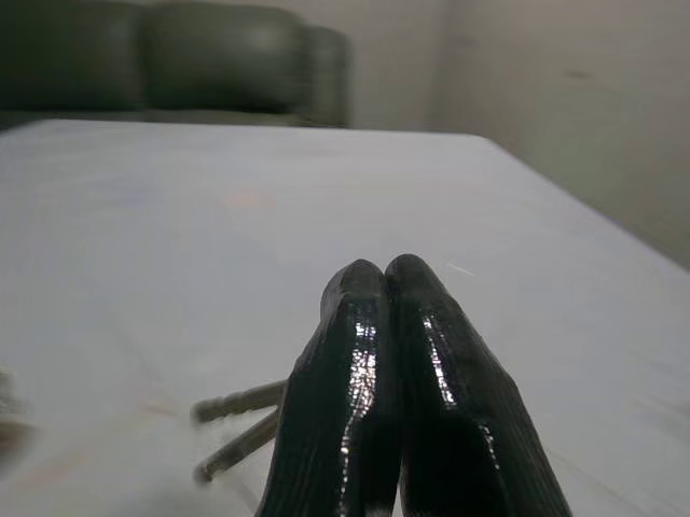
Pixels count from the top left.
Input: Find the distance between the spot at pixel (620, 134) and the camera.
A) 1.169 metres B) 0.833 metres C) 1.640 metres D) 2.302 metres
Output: B
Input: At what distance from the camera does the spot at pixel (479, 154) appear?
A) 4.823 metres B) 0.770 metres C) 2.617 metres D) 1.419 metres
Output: B
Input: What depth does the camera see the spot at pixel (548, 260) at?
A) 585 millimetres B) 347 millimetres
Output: B
